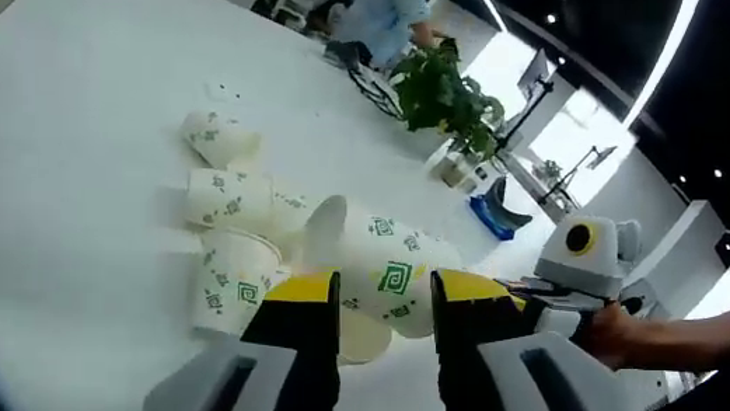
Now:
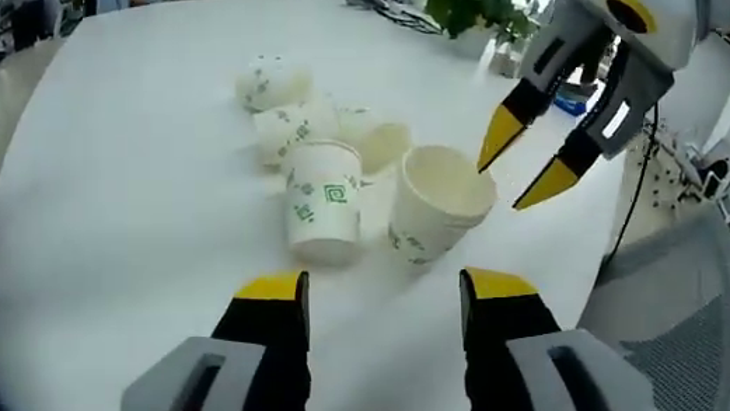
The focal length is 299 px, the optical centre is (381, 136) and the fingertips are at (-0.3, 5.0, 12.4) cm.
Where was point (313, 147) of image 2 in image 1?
[238, 238]
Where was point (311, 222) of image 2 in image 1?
[218, 313]
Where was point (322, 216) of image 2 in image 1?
[230, 312]
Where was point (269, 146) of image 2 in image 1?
[197, 207]
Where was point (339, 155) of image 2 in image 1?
[262, 253]
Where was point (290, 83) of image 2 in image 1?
[238, 145]
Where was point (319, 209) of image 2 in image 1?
[228, 304]
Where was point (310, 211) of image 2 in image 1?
[219, 302]
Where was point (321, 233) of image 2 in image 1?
[224, 327]
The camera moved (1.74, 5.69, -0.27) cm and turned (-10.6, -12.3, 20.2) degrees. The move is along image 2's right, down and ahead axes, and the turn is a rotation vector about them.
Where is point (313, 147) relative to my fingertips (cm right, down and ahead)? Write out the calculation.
Same point in image 1: (238, 238)
Lens distortion: too large to triangulate
Depth ≈ 24.1 cm
Right of the camera = (x − centre x) × depth ÷ focal length = (313 − 381) × 24.1 ÷ 299 = -5.5 cm
Down from the camera = (y − centre y) × depth ÷ focal length = (147 − 136) × 24.1 ÷ 299 = 0.9 cm
From the fingertips = (right, down, depth) − fingertips = (-5.5, 0.9, 24.1) − (-0.3, 5.0, 12.4) = (-5.2, -4.1, 11.7) cm
If I closed now, would that point be between the fingertips? no
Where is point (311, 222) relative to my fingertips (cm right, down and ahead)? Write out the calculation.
Same point in image 1: (218, 313)
Lens distortion: too large to triangulate
Depth ≈ 20.0 cm
Right of the camera ≈ -4.9 cm
Down from the camera ≈ 6.0 cm
From the fingertips = (right, down, depth) − fingertips = (-4.9, 6.0, 20.0) − (-0.3, 5.0, 12.4) = (-4.6, 1.0, 7.6) cm
If I closed now, would that point be between the fingertips? no
